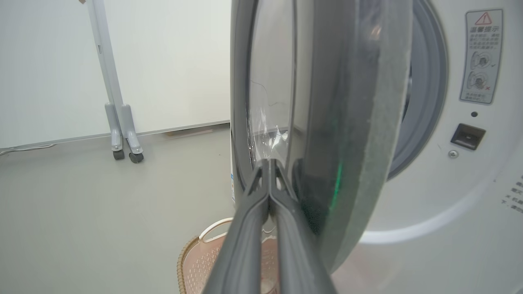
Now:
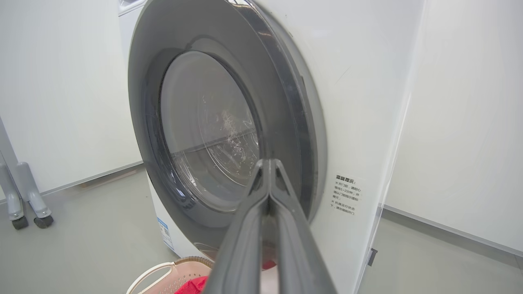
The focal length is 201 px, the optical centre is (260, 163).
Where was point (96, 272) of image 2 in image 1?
[171, 209]
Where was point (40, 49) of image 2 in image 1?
out of view
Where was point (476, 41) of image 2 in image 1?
out of view
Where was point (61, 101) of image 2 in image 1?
[162, 53]
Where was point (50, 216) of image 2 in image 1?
[141, 154]
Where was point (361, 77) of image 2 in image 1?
out of view
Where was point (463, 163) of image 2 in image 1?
out of view
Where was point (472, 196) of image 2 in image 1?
out of view
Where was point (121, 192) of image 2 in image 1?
[198, 146]
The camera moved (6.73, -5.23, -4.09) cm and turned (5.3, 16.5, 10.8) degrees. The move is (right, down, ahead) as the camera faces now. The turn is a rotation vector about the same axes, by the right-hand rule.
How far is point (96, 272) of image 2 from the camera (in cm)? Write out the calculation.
Match in image 1: (171, 209)
Lens distortion: too large to triangulate
Depth ≈ 64.8 cm
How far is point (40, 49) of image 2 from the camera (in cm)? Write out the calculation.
Match in image 1: out of view, so can't triangulate
Depth ≈ 75.3 cm
